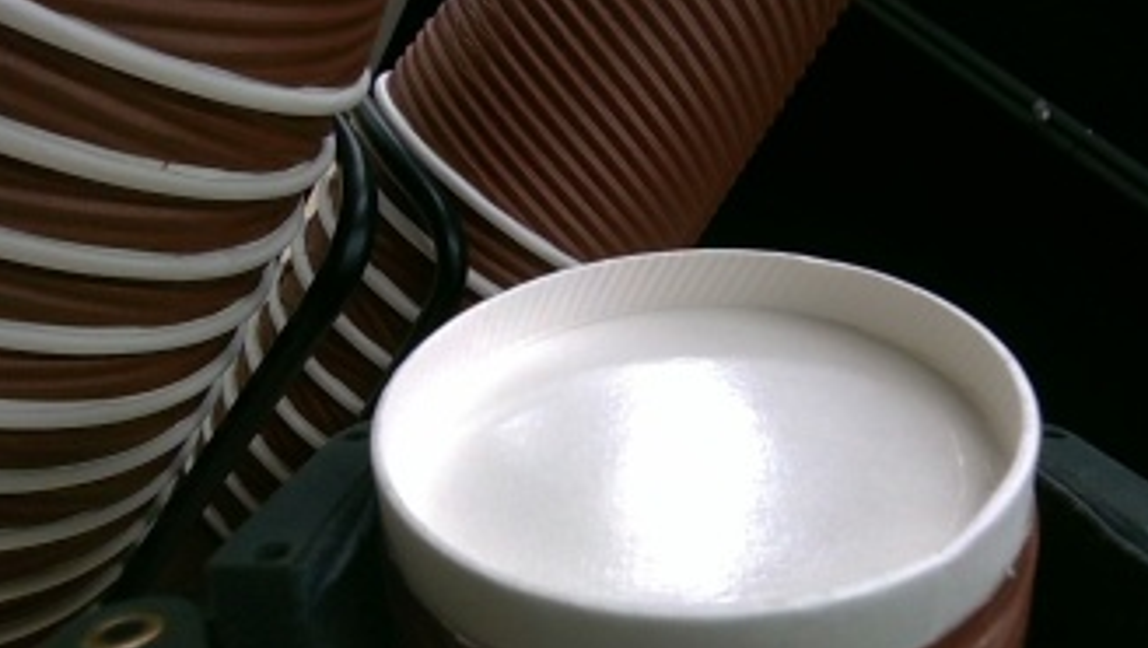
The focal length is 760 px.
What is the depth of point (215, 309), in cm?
12.5
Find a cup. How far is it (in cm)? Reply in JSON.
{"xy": [708, 436], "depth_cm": 8.3}
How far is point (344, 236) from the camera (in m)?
0.133
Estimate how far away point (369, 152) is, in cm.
16.0
